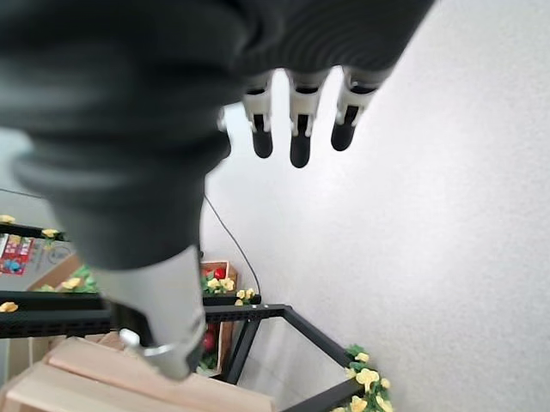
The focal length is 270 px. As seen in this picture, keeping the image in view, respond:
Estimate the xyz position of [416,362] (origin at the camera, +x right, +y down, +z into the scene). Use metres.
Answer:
(0.356, 0.331, 0.630)

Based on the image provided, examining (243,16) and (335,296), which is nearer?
(243,16)

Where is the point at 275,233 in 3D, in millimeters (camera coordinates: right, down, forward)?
(51, 53, 1039)

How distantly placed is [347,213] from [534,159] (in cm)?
42.9

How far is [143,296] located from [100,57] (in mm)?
72

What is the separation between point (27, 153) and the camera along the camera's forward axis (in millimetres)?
68

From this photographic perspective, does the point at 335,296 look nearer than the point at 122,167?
No

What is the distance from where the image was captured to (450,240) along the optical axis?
0.65 metres

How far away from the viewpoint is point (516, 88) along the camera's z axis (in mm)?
620

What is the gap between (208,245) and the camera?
1322 millimetres

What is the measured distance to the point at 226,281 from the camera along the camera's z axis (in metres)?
0.86

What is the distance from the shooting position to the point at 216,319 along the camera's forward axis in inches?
26.48

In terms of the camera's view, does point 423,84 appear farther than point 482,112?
Yes

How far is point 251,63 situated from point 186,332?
0.10 metres

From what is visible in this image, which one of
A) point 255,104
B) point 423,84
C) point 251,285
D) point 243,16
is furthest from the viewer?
point 251,285

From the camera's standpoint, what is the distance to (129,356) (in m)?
0.48

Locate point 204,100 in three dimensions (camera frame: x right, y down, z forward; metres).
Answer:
(-0.013, -0.027, 0.063)

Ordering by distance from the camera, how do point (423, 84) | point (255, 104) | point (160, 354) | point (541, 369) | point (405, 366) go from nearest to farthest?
point (160, 354), point (255, 104), point (541, 369), point (405, 366), point (423, 84)

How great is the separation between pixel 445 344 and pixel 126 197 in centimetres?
74.6

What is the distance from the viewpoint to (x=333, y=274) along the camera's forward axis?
2.728 feet

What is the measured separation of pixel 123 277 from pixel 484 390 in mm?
738

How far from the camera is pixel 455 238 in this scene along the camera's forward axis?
63.8 cm

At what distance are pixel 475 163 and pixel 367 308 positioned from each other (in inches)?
17.47
